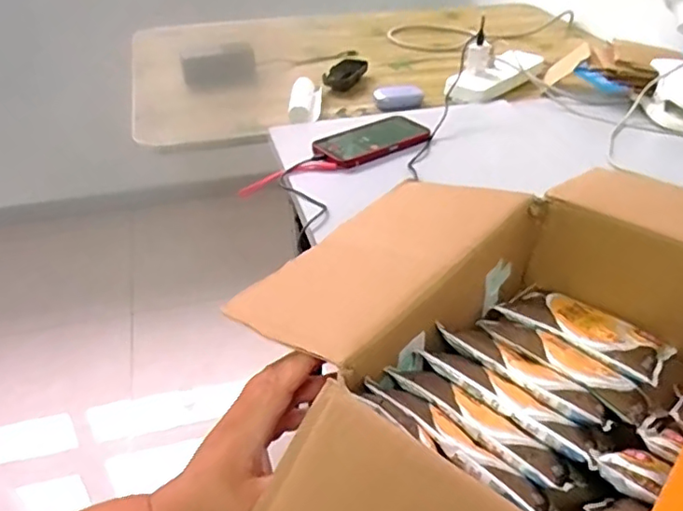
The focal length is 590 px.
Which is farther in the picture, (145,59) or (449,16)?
(449,16)

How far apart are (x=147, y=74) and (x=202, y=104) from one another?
23.0cm

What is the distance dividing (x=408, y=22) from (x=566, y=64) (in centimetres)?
41.6

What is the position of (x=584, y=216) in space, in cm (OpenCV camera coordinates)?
(20.2, -3.2, 49.5)

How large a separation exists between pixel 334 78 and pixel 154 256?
108.6 centimetres

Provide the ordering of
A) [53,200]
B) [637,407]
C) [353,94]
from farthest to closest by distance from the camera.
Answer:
[53,200] > [353,94] > [637,407]

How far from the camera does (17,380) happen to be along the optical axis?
1.655 metres

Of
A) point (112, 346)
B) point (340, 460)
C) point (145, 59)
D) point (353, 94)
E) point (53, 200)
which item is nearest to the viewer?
point (340, 460)

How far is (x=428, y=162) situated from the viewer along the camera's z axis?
2.658 feet

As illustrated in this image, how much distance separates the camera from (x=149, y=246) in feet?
6.405

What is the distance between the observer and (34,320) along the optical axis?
1876mm

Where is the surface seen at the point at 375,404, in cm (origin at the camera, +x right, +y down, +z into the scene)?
(2.0, 8.8, 35.2)

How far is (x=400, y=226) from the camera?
491mm

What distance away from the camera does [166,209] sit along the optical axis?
206.0cm

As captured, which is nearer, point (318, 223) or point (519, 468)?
point (519, 468)

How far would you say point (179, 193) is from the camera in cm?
206.2

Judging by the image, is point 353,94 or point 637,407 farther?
point 353,94

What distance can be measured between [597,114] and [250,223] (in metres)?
1.085

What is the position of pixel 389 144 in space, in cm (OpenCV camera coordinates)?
(6.7, -15.5, 82.6)

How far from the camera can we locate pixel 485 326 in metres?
0.450

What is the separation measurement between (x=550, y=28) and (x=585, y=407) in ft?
3.771

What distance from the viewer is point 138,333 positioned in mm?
1845

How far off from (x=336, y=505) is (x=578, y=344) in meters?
0.236
